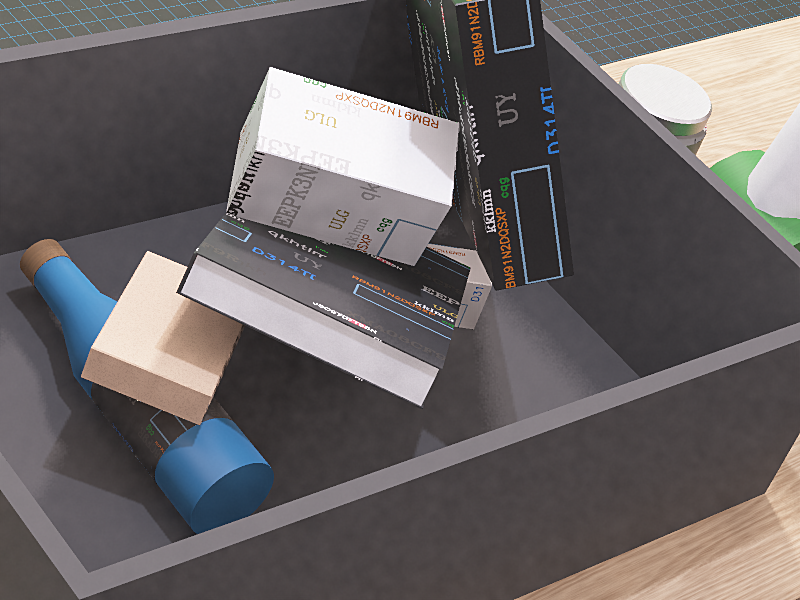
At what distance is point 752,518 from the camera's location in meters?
1.44

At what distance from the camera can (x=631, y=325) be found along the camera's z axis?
1511mm

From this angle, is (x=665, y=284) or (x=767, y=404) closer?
(x=767, y=404)

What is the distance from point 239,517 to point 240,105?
1.062 feet

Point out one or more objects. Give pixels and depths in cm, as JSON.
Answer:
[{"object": "box", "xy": [163, 344], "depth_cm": 125.9}, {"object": "bottle", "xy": [160, 440], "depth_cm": 126.2}]

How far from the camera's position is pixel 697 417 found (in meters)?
1.30

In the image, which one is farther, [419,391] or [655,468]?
[655,468]

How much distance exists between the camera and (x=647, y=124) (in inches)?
57.34

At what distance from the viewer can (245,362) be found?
1.41 metres

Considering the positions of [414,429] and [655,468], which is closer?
[655,468]

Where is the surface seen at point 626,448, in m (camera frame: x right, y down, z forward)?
(0.137, 0.089, 1.266)

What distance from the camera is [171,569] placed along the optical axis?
1.03 m

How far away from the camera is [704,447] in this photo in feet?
4.40

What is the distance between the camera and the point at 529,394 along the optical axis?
146.6 centimetres

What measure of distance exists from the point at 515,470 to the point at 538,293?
0.38 meters

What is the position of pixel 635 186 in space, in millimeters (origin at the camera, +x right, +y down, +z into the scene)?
(166, -80, 1477)

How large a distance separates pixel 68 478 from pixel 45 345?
11.7 cm

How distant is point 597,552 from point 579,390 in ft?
0.55
